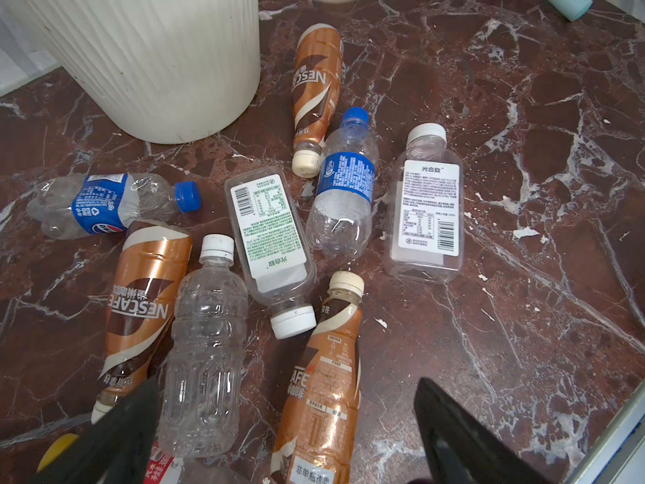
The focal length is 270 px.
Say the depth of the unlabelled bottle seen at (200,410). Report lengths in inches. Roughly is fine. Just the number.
8
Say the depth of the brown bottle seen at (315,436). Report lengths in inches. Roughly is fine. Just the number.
7
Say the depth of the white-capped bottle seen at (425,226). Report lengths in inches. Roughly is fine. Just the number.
10
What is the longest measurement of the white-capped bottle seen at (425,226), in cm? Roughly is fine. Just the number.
16
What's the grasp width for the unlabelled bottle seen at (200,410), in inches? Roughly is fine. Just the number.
2
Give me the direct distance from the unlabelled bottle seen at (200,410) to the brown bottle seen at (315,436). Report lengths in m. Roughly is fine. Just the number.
0.08
